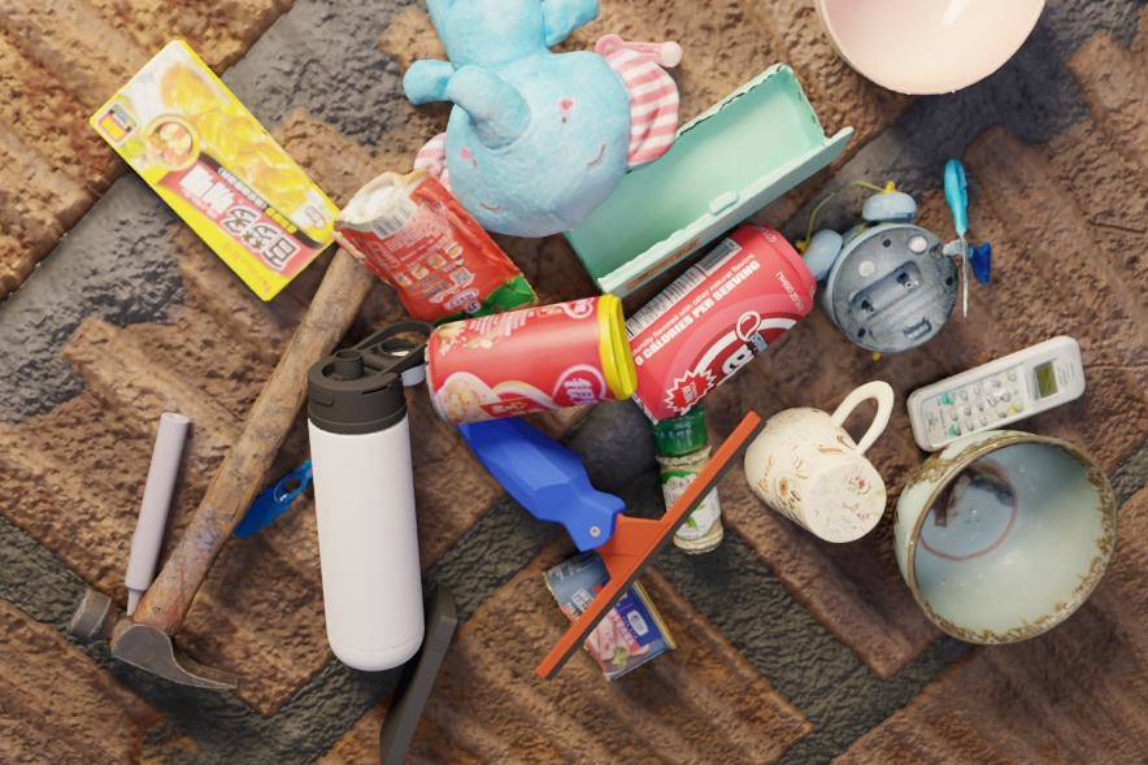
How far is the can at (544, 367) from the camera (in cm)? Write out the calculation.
Opposite edges: (428, 377), (629, 344)
Real span across the view ≈ 13.1 cm
Span in the image = √((629 − 428)² + (377 − 344)²) = 204 px
Focal length ≈ 1190 px
Depth = focal length × real span / span in the image = 1190 × 13.1 / 204 = 76.4 cm
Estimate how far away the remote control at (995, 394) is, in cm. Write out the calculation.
Opposite edges: (911, 427), (1082, 363)
Real span across the view ≈ 13.7 cm
Span in the image = √((1082 − 911)² + (427 − 363)²) = 183 px
Depth = focal length × real span / span in the image = 1190 × 13.7 / 183 = 89.1 cm
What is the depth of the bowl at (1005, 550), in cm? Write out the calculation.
Opposite edges: (894, 537), (1116, 537)
Real span across the view ≈ 16.4 cm
Span in the image = 1116 − 894 = 222 px
Depth = focal length × real span / span in the image = 1190 × 16.4 / 222 = 87.9 cm
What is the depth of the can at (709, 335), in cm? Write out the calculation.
Opposite edges: (633, 397), (802, 258)
Real span across the view ≈ 14.9 cm
Span in the image = √((802 − 633)² + (397 − 258)²) = 219 px
Depth = focal length × real span / span in the image = 1190 × 14.9 / 219 = 81.0 cm
